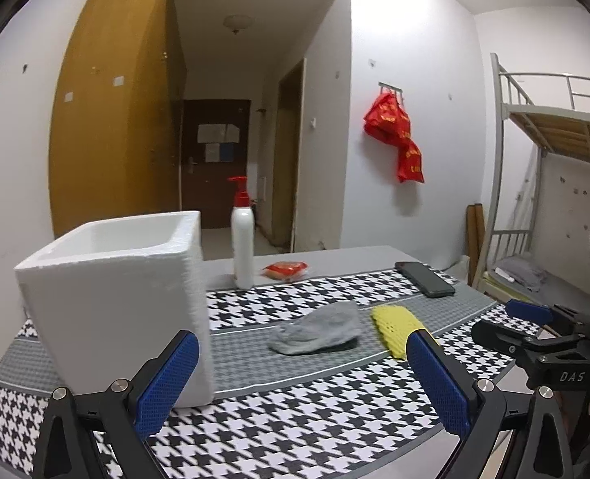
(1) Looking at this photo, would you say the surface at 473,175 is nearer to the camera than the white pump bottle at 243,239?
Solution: No.
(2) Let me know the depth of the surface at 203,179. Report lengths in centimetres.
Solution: ~364.1 cm.
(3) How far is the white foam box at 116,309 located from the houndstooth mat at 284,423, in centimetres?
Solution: ~17.7 cm.
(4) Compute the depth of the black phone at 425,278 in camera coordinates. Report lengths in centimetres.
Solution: ~48.6 cm.
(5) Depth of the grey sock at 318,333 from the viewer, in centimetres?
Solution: ~31.4 cm.
